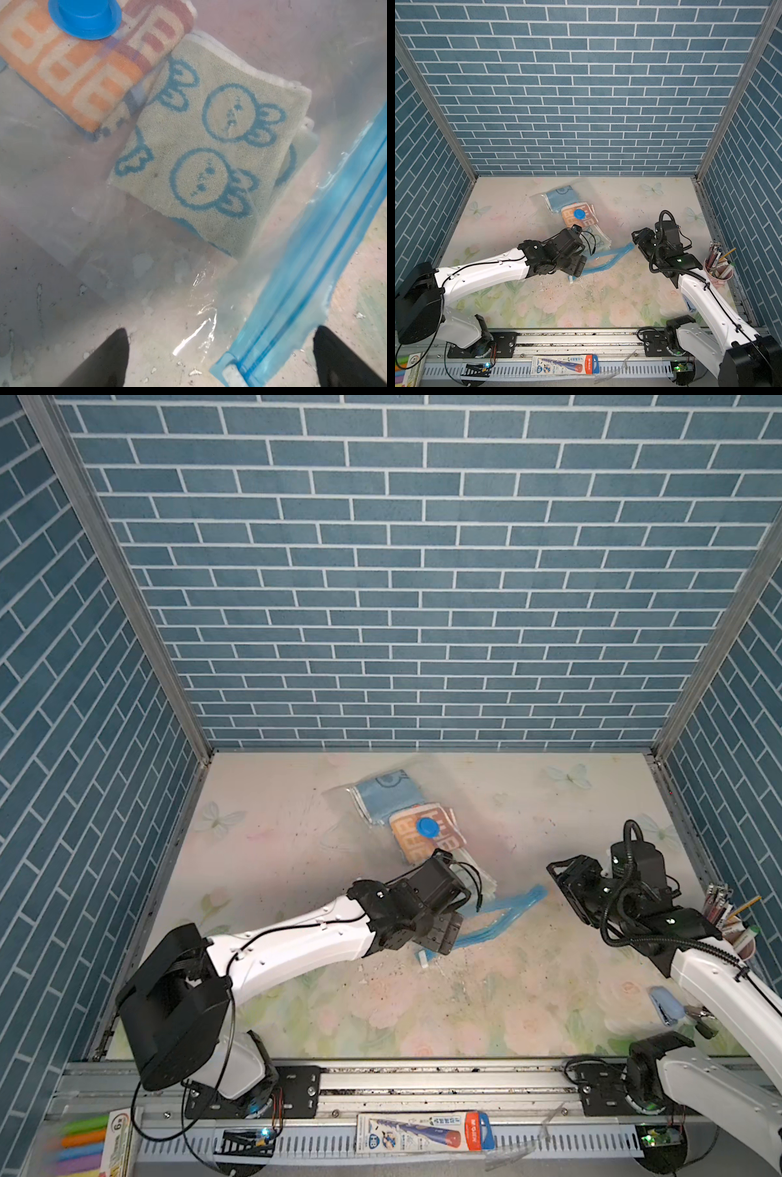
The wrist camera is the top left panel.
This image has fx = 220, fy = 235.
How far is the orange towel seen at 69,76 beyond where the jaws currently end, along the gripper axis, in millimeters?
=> 145 mm.
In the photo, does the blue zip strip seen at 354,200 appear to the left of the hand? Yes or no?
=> No.
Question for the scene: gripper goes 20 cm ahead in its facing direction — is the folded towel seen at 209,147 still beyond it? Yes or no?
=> No.
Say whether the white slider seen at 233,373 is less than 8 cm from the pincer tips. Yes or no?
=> No.
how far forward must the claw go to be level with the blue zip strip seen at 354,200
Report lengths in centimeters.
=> 11.6 cm.
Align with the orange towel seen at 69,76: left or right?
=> Left.
